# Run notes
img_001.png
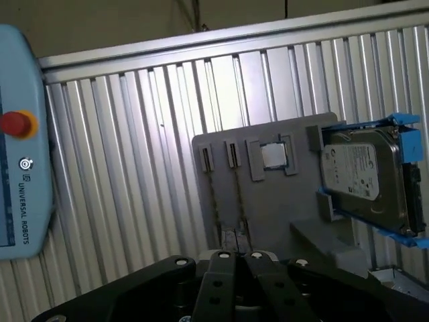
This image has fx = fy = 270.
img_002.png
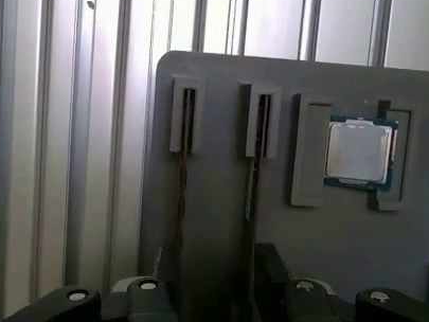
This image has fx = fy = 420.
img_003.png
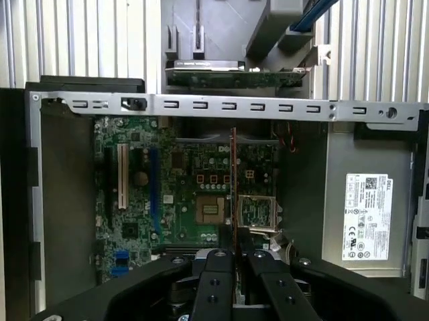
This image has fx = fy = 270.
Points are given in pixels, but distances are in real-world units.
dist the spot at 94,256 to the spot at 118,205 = 3.3 inches
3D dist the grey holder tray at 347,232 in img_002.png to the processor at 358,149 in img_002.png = 1.9 inches
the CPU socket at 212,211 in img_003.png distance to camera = 14.6 inches
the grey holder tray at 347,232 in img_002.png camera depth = 9.3 inches
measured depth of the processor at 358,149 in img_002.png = 8.7 inches
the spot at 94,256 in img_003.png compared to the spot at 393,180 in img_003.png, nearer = The spot at 393,180 in img_003.png
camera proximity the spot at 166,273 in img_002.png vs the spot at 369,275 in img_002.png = The spot at 166,273 in img_002.png
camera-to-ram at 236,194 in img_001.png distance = 14.5 inches
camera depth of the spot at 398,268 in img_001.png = 15.2 inches
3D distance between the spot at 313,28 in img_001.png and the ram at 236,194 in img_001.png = 10.1 inches
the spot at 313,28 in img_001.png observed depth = 14.4 inches
